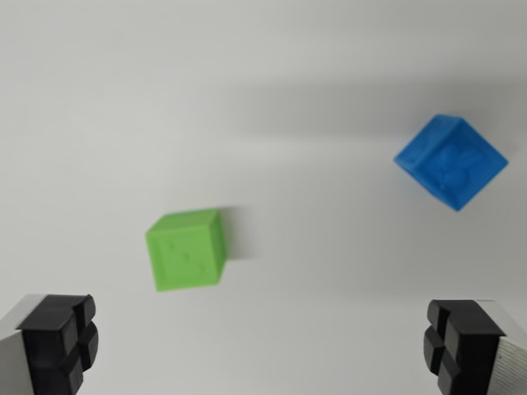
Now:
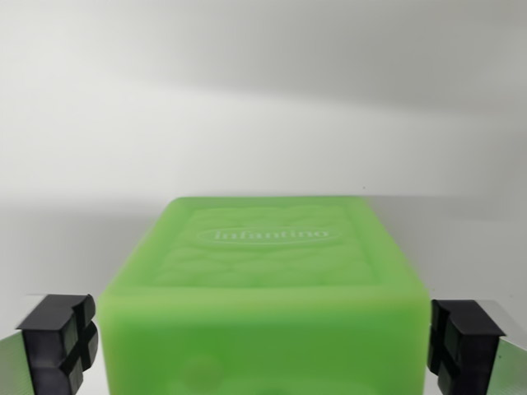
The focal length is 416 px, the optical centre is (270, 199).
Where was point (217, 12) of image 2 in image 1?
[167, 164]
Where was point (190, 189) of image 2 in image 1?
[166, 212]
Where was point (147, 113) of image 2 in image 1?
[151, 192]
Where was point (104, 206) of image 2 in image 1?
[141, 221]
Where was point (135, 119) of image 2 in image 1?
[148, 194]
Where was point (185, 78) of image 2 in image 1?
[160, 181]
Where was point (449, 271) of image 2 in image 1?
[248, 229]
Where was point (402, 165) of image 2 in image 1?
[226, 198]
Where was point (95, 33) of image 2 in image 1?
[135, 173]
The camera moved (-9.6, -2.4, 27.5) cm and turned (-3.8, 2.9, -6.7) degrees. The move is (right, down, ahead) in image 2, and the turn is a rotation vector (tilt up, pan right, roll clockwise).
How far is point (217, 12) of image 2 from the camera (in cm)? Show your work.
In image 1: (167, 164)
Lens distortion: small
Corrected for the turn = (167, 164) rotated by (3.8, -2.9, 6.7) degrees = (150, 122)
Parallax in y = 122 - 12 = 110 px
Pixels from centre = 122 - 199 = -77 px
Depth = (focal length * move down - pixels from centre * move ahead) / parallax = (416 * (-2.4) - (-77) * 27.5) / 110 = (-998.4 - (-2117.5)) / 110 = 1119.1 / 110 = 10.2 cm
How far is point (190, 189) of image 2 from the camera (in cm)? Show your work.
In image 1: (166, 212)
Lens distortion: small
Corrected for the turn = (166, 212) rotated by (3.8, -2.9, 6.7) degrees = (144, 171)
Parallax in x = 144 - 190 = -46 px
Pixels from centre = 144 - 270 = -126 px
Depth = (focal length * move right - pixels from centre * move ahead) / parallax = (416 * (-9.6) - (-126) * 27.5) / (-46) = (-3993.6 - (-3465)) / (-46) = -528.6 / (-46) = 11.5 cm
